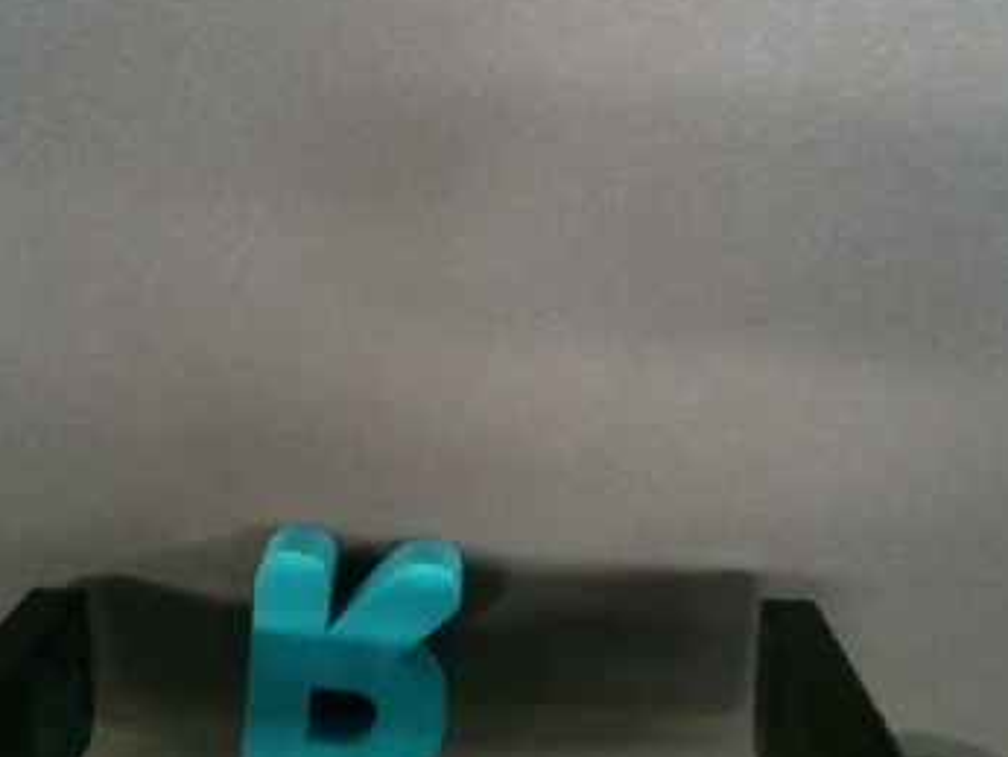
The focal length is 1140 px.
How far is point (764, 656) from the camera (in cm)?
14.3
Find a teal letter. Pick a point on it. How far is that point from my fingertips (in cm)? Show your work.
Where the fingertips would meet: pixel (426, 654), depth ≈ 16.4 cm
Teal letter: pixel (349, 694), depth ≈ 14.8 cm
Forward = object depth - fingertip depth = 14.8 - 16.4 = -1.6 cm
Right of the fingertips ≈ -0.9 cm
Down from the fingertips ≈ -0.1 cm
Straight-line distance = sqrt(forward^2 + right^2 + down^2) = sqrt((-1.6)^2 + (-0.9)^2 + (-0.1)^2) = 1.8 cm
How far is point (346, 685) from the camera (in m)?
0.143
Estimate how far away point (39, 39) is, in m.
0.133
